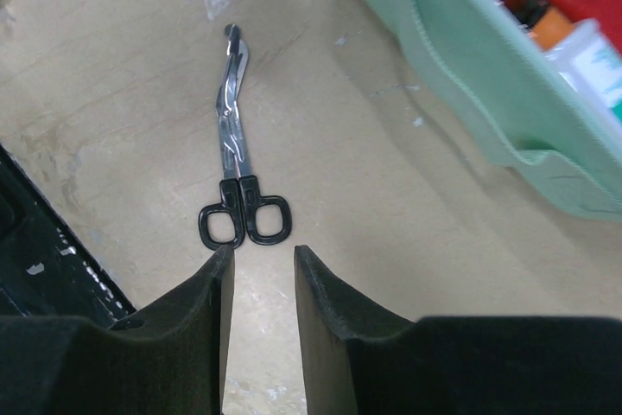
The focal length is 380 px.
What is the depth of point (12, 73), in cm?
26.4
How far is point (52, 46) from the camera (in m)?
0.259
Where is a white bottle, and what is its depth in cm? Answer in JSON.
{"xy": [590, 64], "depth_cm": 17.8}
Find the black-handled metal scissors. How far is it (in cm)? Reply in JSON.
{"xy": [241, 199], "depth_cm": 25.3}
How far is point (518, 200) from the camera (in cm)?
23.6
